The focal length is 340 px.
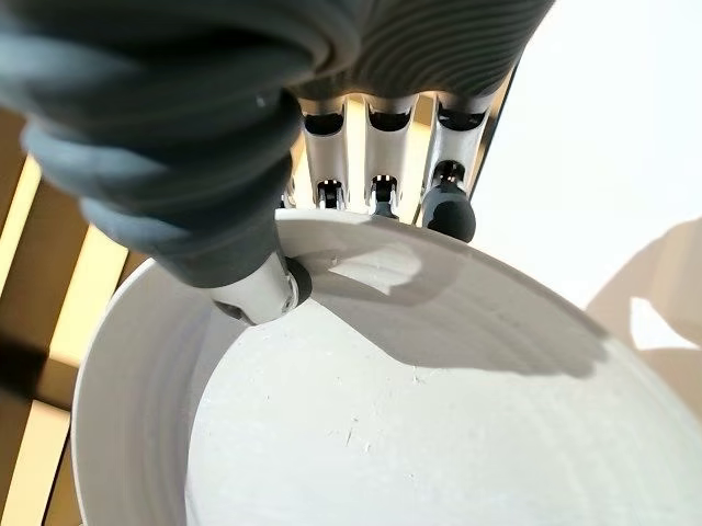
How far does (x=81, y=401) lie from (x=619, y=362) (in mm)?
202

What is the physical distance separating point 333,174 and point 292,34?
0.092 m

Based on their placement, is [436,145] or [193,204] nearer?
[193,204]

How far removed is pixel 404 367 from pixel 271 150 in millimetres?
105

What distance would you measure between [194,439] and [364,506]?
8.5cm

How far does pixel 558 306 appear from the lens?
0.091 m

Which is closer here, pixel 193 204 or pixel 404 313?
pixel 193 204

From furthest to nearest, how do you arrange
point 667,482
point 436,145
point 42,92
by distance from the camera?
1. point 436,145
2. point 667,482
3. point 42,92

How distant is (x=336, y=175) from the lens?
0.139 metres

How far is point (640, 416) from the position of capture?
0.314 ft

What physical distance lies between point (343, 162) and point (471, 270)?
7.2 centimetres

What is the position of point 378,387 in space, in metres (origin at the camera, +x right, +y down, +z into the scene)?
(0.018, 0.045, 0.143)

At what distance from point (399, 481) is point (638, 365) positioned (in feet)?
0.298

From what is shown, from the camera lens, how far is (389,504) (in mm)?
137

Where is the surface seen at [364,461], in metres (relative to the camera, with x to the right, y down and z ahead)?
(0.012, 0.073, 0.139)

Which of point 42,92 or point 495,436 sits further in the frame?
point 495,436

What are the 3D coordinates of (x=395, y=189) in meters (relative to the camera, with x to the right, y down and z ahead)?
(0.026, -0.039, 0.149)

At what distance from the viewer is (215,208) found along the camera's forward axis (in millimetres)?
61

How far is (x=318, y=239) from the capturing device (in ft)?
0.350

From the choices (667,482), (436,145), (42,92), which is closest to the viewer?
(42,92)

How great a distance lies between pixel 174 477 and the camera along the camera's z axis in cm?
16.9

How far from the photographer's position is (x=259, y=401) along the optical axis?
0.159 m

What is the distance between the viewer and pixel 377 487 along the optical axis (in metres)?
0.139
